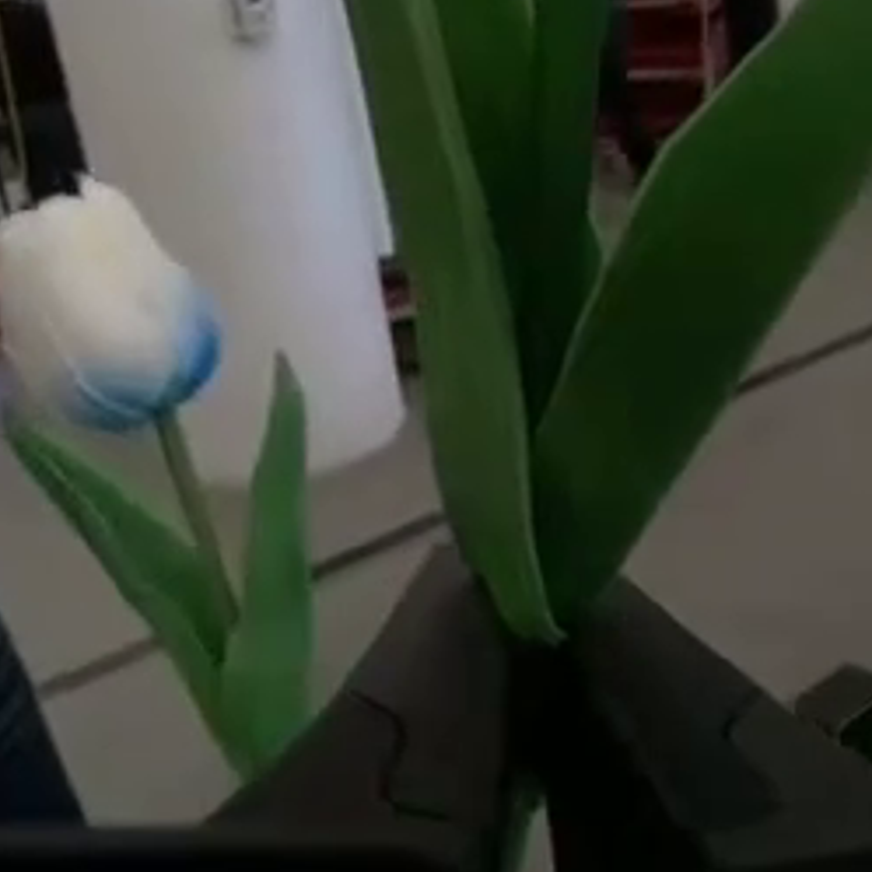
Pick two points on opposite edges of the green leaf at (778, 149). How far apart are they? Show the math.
Real size: about 1.4 cm
Edges: (709, 105), (853, 198)
Size in the image = sqrt((853 - 709)^2 + (198 - 105)^2) = 171 px
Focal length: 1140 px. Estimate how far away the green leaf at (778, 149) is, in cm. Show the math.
Distance from the camera = focal length * real size / size in the image = 1140 * 1.4 / 171 = 9.3 cm
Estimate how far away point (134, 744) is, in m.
2.059
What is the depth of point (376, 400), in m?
2.915
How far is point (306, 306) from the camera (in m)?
2.743
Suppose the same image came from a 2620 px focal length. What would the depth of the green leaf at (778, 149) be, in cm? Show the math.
Distance from the camera = focal length * real size / size in the image = 2620 * 1.4 / 171 = 21.5 cm
